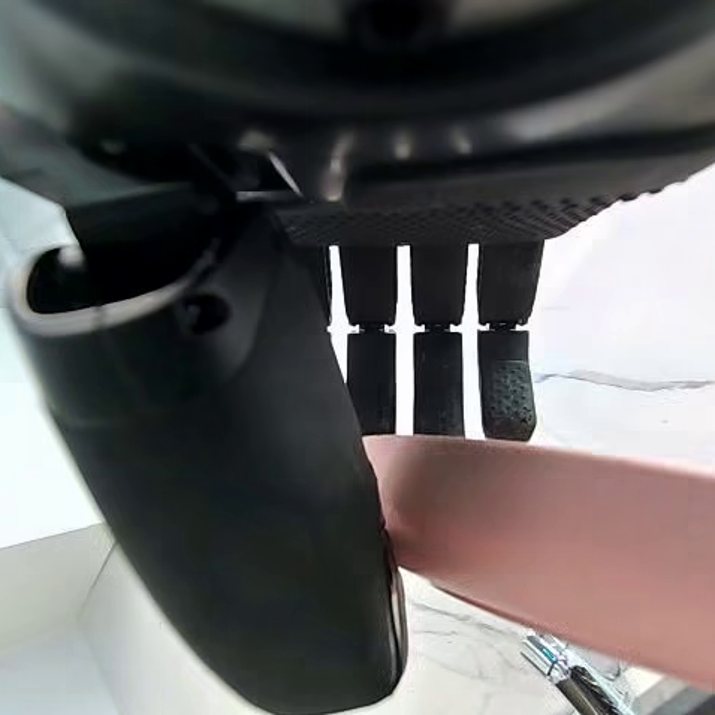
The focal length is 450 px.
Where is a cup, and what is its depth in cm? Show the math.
Location: (640, 551)
Edge pixels: (608, 654), (644, 465)
Span in pixels = sqrt((644 - 608)^2 + (654 - 465)^2) = 192 px
Physical span ≈ 2.8 cm
Distance = focal length * physical span / span in pixels = 450 * 2.8 / 192 = 6.6 cm
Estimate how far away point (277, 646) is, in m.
0.070
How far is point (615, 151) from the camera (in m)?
0.054
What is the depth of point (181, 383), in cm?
4.8
